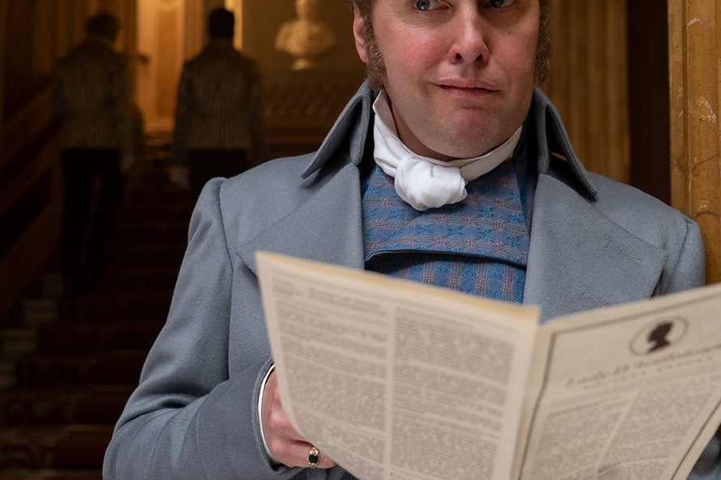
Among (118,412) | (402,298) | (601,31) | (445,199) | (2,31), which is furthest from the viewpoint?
(2,31)

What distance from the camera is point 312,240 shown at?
4.54 feet

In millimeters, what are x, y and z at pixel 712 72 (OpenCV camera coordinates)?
(480, -229, 1383)

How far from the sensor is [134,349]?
5.52m

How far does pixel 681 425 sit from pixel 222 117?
5.28 m

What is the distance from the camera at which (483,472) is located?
34.4 inches

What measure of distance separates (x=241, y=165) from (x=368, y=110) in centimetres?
468

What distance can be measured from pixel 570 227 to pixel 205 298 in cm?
50

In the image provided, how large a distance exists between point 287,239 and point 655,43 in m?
2.84

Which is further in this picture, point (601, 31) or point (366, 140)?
point (601, 31)

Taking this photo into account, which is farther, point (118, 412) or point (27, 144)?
point (27, 144)

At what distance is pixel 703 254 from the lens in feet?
4.57

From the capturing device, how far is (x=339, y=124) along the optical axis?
1493 millimetres

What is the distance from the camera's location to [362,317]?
0.84 metres

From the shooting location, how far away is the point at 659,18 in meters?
3.86

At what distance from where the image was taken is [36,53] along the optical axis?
689 cm

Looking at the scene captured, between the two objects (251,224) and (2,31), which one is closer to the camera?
(251,224)

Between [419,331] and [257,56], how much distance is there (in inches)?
514

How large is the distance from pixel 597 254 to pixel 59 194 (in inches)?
250

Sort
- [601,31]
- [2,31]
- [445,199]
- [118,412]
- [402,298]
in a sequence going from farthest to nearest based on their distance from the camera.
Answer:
[2,31] → [118,412] → [601,31] → [445,199] → [402,298]

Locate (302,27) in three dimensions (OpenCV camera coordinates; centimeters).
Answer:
(-76, -276, 1310)

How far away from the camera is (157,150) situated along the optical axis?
950 cm

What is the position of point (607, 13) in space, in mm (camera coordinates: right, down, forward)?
(953, -875, 3898)
